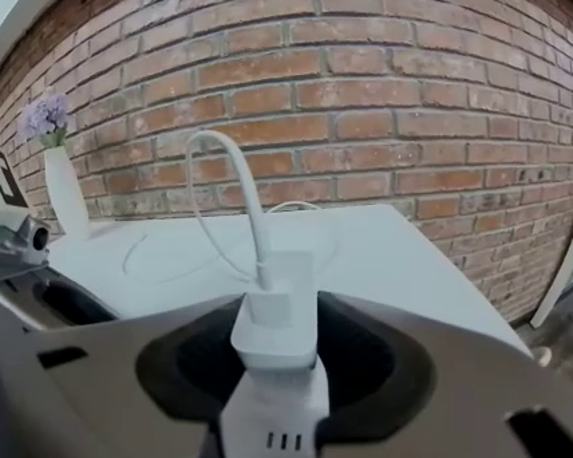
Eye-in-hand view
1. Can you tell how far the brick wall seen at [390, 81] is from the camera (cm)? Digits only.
29
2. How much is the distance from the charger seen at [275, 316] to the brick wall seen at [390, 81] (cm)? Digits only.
41
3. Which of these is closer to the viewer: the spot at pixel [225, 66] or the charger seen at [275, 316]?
charger seen at [275, 316]
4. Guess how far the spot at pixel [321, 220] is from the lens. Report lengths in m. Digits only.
0.36
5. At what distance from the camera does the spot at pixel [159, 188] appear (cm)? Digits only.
41
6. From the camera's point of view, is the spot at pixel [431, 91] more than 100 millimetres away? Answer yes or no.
Yes
